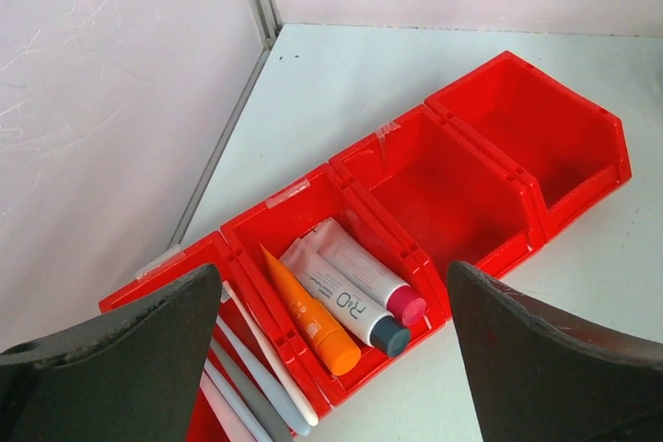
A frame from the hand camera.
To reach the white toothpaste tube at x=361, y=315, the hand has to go right.
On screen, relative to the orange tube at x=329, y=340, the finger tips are higher.
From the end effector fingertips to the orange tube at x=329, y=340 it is 175 millimeters.
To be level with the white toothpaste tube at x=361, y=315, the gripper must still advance 64 millimeters.
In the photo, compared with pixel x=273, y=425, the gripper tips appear higher.
